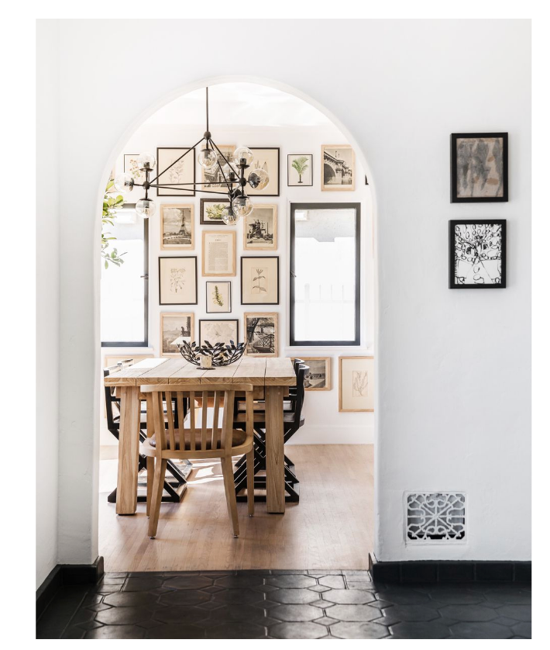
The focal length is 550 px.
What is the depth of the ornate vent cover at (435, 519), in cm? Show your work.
Opposite edges: (406, 516), (465, 516)
Actual size ≈ 27.6 cm
Apparent size = 465 − 406 = 59 px
Depth = focal length × actual size ÷ apparent size = 550 × 27.6 ÷ 59 = 257.3 cm
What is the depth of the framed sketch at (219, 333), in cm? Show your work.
Opposite edges: (199, 332), (238, 331)
Actual size ≈ 37.9 cm
Apparent size = √((238 − 199)² + (332 − 331)²) = 39 px
Depth = focal length × actual size ÷ apparent size = 550 × 37.9 ÷ 39 = 534.5 cm
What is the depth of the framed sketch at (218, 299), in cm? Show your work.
Opposite edges: (218, 281), (218, 313)
Actual size ≈ 30.3 cm
Apparent size = 313 − 281 = 32 px
Depth = focal length × actual size ÷ apparent size = 550 × 30.3 ÷ 32 = 520.8 cm
